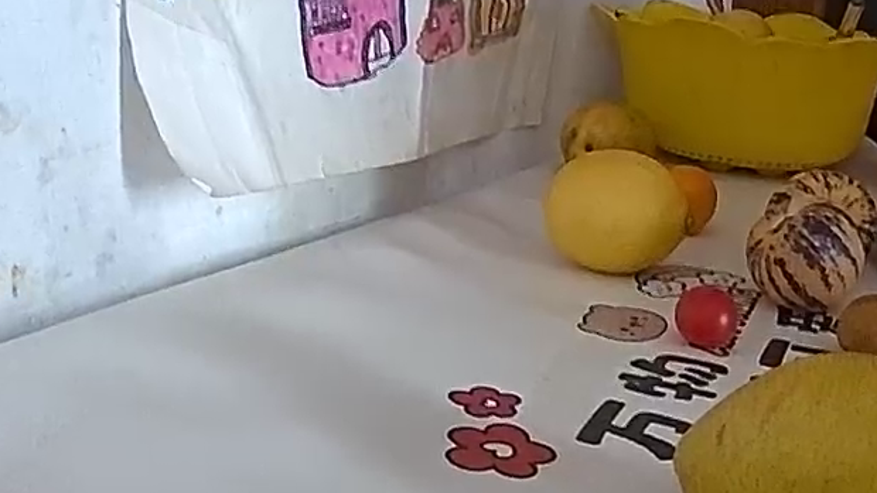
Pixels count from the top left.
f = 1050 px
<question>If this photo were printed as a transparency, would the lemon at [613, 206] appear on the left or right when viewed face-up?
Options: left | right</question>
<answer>right</answer>
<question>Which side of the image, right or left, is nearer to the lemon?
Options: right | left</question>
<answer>right</answer>
